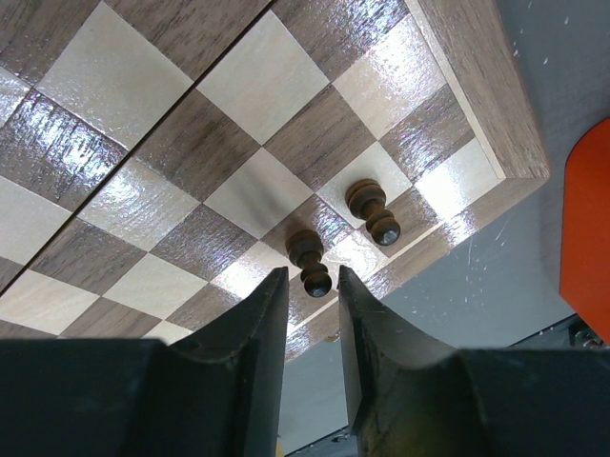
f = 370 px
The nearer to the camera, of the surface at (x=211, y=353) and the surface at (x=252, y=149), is the surface at (x=211, y=353).
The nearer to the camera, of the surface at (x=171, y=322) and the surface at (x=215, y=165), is the surface at (x=215, y=165).
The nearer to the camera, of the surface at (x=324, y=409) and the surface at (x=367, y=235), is the surface at (x=367, y=235).
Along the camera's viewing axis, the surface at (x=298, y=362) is 27.2 cm out.
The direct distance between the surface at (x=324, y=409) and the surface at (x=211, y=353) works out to 30.4 cm.
